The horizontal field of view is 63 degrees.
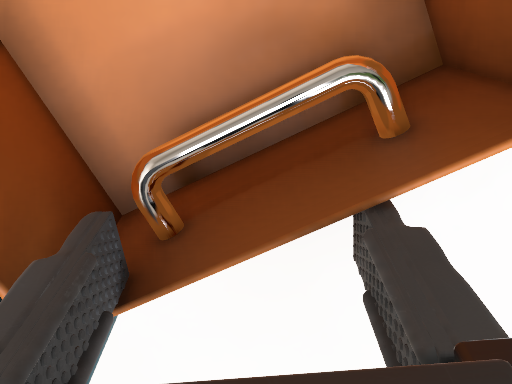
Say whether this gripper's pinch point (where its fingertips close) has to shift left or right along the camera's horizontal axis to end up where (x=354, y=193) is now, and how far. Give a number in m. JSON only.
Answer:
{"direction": "right", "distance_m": 0.039}

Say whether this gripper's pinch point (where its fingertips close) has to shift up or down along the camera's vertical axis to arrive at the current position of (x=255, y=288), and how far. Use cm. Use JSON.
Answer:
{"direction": "down", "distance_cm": 4.7}

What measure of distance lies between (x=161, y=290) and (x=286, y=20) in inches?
5.24

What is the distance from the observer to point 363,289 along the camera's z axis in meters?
0.272

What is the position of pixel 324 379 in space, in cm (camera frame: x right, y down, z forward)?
(1.0, 2.8, 6.2)

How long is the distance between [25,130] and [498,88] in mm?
193

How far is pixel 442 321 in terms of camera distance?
83mm

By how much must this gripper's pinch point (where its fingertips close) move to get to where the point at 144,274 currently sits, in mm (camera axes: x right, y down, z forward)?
(-34, 15, 2)

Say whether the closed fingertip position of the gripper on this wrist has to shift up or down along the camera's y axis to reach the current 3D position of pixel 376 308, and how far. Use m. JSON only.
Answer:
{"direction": "down", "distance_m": 0.019}

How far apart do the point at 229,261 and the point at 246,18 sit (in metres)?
0.118

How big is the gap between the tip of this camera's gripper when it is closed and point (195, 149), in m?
0.035

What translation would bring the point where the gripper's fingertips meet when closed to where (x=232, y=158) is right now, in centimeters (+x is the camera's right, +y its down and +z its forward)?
(-0.5, -3.3, 6.8)

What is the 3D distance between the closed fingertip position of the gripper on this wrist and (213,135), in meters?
0.038

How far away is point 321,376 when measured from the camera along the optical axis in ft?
0.206

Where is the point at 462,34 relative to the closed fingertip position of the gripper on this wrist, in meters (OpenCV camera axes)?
(0.091, -0.079, 0.017)

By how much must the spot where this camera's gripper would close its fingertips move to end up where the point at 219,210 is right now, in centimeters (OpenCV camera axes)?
(-0.8, -0.8, 2.2)

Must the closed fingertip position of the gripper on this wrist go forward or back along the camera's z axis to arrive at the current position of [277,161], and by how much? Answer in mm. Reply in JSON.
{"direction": "forward", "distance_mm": 41}

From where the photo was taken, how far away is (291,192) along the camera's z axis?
0.517ft

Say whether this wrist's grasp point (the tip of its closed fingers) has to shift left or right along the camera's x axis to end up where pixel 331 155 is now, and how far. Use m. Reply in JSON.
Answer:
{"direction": "right", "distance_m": 0.038}

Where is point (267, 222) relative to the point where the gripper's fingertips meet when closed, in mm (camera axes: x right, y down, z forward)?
(11, -5, -7)
